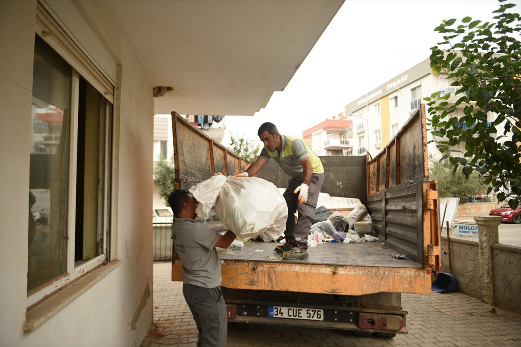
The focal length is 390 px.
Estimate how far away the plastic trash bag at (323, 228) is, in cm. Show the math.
Endpoints: (311, 225), (337, 231)
Physical size ≈ 34.1 cm
Apparent size = √((337 - 311)² + (231 - 225)²) = 27 px
Depth = focal length · physical size / apparent size = 390 · 34.1 / 27 = 492.6 cm
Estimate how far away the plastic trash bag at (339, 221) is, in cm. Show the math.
Endpoints: (333, 212), (347, 231)
Physical size ≈ 33.7 cm
Apparent size = √((347 - 333)² + (231 - 212)²) = 24 px
Depth = focal length · physical size / apparent size = 390 · 33.7 / 24 = 547.6 cm
